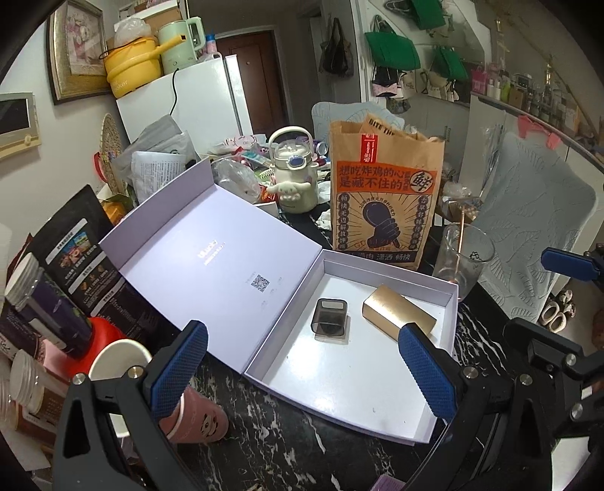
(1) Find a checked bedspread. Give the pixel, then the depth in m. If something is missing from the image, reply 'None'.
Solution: None
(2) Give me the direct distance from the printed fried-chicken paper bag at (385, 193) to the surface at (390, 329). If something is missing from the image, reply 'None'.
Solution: 0.19 m
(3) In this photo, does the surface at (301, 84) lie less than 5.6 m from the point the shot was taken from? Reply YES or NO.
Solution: YES
